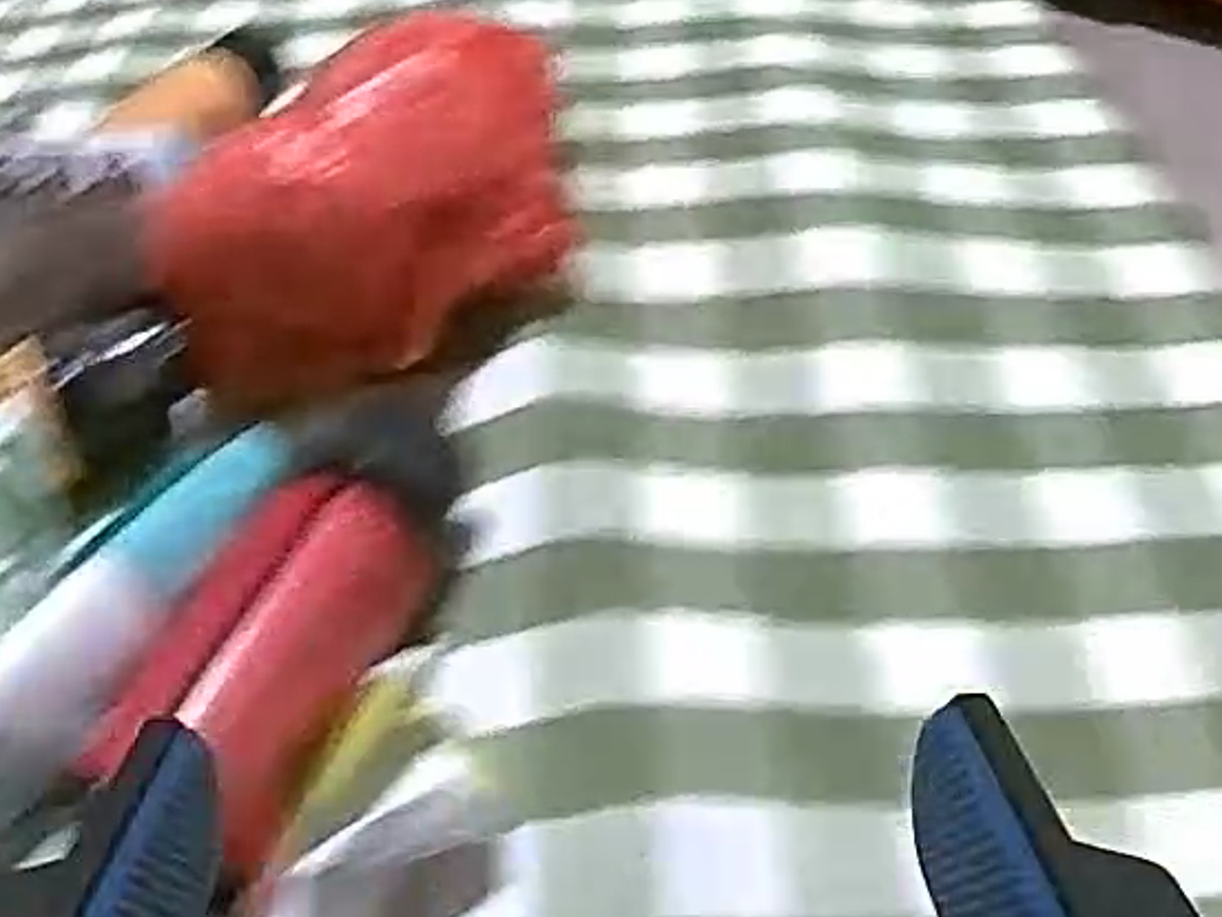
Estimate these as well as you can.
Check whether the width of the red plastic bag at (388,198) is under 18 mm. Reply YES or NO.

NO

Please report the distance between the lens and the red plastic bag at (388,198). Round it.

~20 cm

